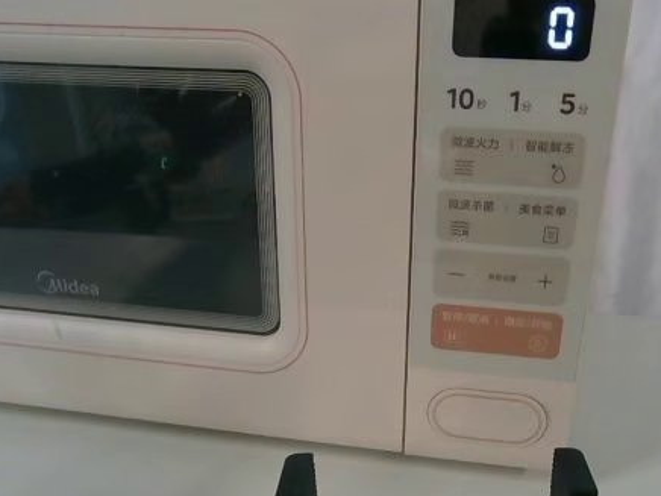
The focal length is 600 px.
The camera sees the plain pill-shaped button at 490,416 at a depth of 289 millimetres.
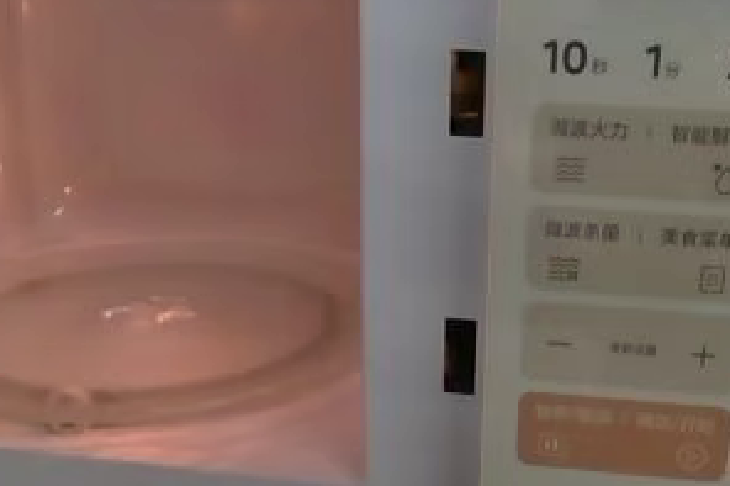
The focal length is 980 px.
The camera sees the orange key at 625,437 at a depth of 272 millimetres.
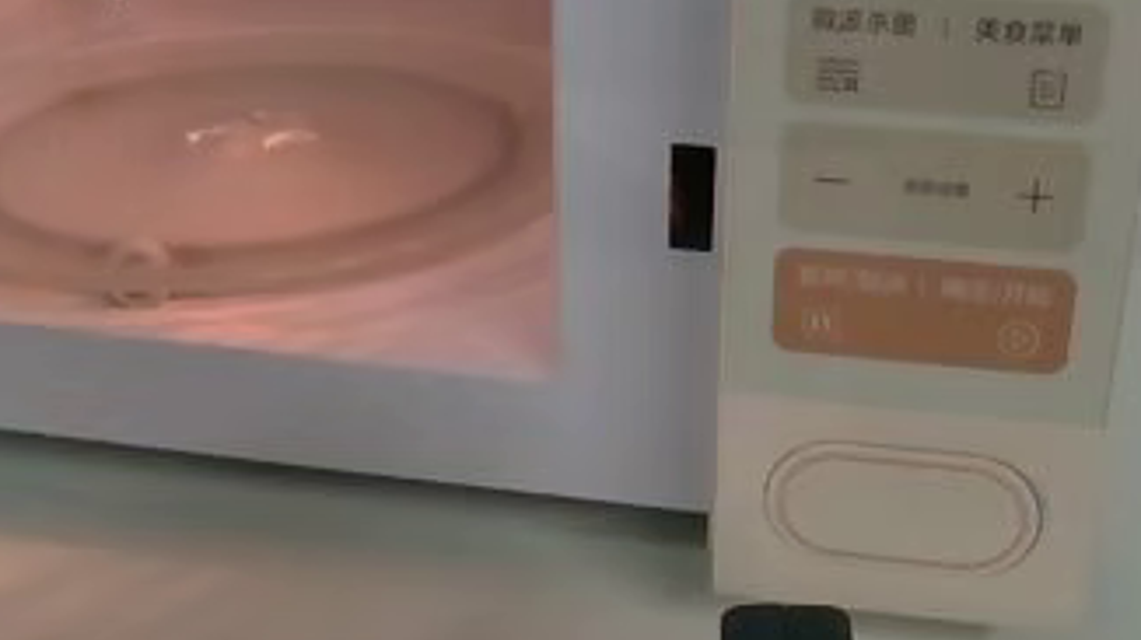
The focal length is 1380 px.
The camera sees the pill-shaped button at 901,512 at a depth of 290 millimetres.
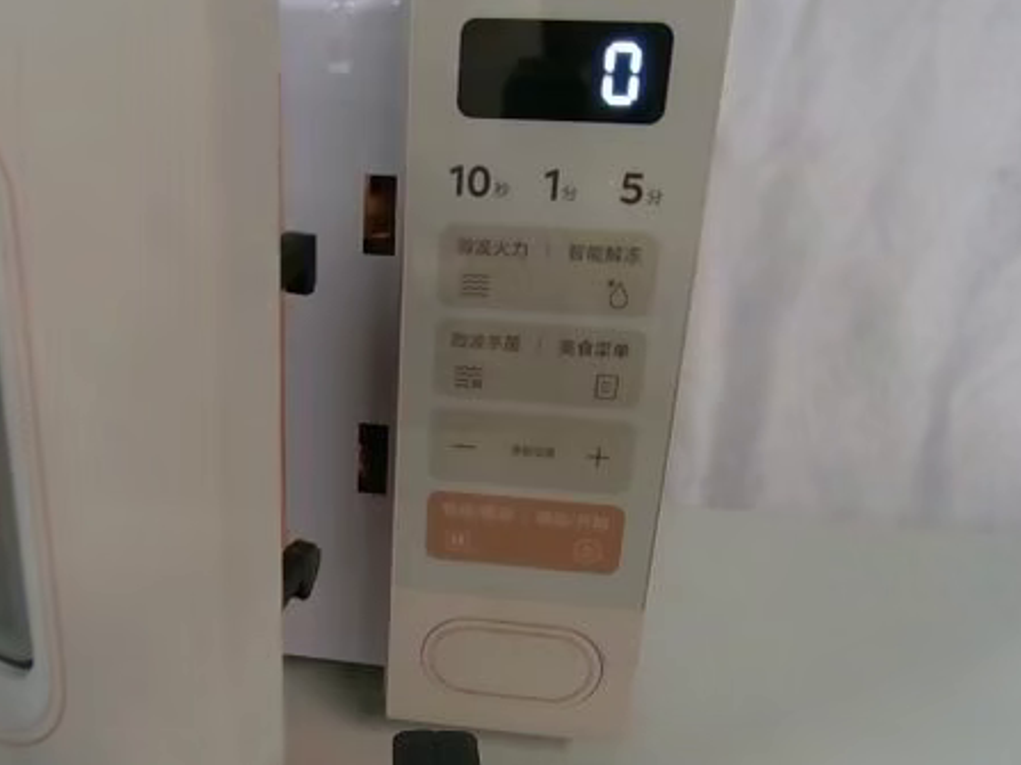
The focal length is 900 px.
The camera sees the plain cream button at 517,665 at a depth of 289 millimetres.
